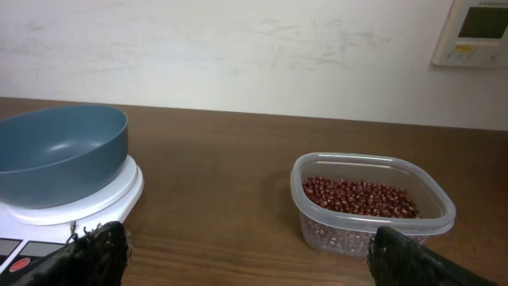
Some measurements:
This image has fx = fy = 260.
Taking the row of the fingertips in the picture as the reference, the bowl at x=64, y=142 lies above it.
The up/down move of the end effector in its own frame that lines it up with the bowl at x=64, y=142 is 3.2 in down.
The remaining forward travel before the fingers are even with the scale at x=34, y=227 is 5.5 in.
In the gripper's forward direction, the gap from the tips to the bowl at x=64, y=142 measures 10.3 in.
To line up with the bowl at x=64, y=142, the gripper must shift left.
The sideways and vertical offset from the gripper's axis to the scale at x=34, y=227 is 9.3 in to the left and 5.0 in down.
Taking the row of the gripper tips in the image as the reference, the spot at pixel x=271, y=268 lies below it.
